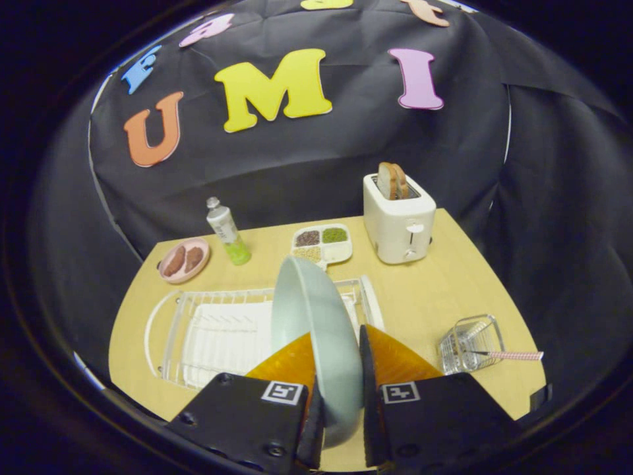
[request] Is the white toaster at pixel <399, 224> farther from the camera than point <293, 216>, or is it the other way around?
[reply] point <293, 216>
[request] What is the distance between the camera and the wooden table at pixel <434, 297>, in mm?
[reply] around 372 mm
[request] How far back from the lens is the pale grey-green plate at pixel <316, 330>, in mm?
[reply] around 93 mm
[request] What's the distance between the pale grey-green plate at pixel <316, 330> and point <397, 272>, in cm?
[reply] around 41.3 cm
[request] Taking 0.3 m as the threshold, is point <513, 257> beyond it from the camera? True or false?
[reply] true
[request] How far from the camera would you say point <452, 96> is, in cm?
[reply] around 47.1 cm
